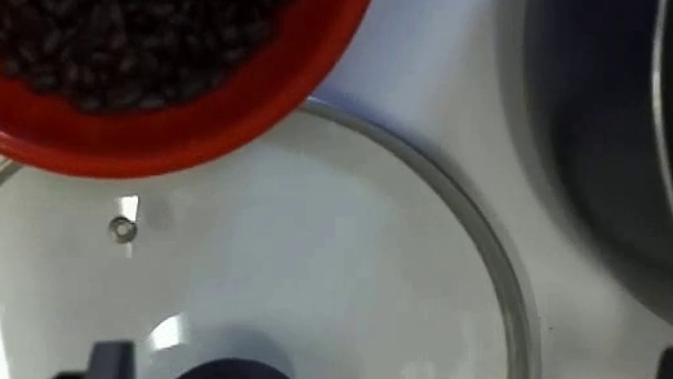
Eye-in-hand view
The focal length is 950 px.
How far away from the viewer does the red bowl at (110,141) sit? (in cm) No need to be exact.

29 centimeters

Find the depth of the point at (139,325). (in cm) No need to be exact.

35 centimeters

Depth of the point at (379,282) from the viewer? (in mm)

369 millimeters

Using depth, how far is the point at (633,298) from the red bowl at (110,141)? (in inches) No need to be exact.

9 inches

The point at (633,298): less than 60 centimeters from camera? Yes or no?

yes

